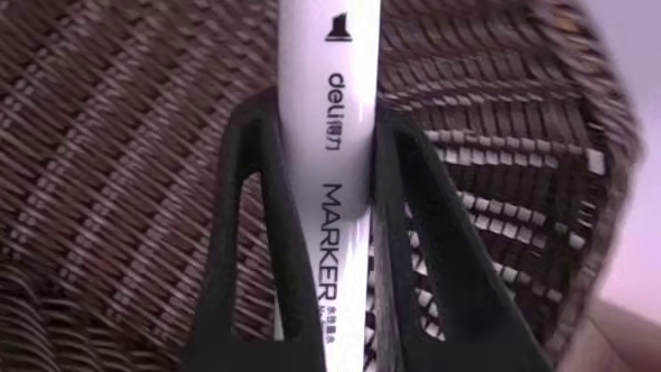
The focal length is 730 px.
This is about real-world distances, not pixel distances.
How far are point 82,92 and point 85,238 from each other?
46 millimetres

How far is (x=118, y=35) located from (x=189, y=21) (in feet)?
0.088

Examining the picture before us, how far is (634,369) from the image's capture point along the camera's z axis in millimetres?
510

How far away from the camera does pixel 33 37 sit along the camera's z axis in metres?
0.203

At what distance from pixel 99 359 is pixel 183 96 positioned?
89 millimetres

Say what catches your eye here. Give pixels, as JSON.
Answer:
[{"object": "marker", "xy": [329, 26]}]

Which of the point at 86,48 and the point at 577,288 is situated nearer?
the point at 86,48

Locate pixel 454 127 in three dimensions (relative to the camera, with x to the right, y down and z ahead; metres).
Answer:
(0.047, -0.023, 0.282)

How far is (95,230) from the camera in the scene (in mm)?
226

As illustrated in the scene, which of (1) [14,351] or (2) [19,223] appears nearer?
(1) [14,351]

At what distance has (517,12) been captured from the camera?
217 mm

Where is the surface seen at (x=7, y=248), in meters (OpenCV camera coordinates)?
(-0.095, 0.018, 0.206)

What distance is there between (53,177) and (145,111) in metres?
0.037

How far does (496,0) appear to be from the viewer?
8.41 inches

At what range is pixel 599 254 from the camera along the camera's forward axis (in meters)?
0.258

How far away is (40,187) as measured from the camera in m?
0.211

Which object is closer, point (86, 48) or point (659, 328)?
point (86, 48)

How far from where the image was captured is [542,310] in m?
0.257
